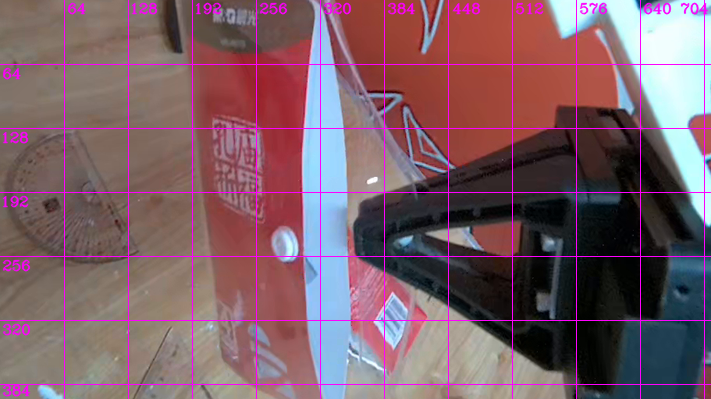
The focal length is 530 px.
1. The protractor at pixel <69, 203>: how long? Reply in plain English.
That's around 8.8 centimetres.
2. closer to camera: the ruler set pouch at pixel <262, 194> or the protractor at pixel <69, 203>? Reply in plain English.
Closer: the ruler set pouch
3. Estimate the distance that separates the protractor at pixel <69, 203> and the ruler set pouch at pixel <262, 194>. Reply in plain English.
Approximately 23.8 centimetres.
